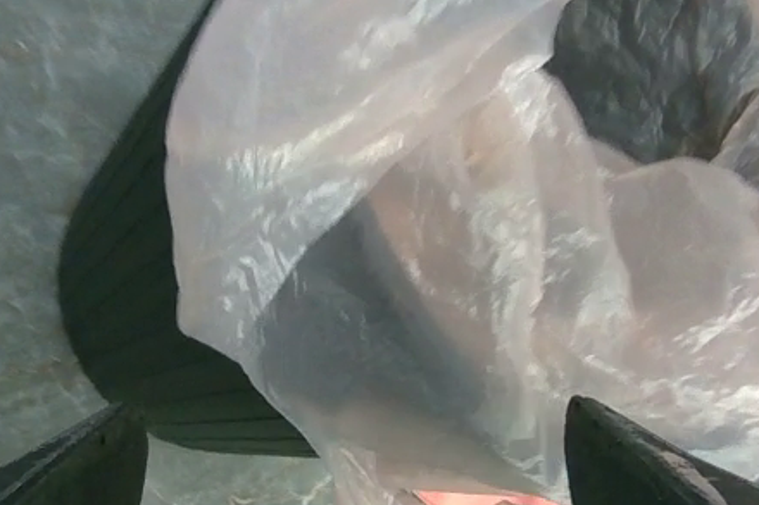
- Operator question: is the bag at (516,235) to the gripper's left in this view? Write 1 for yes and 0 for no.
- 0
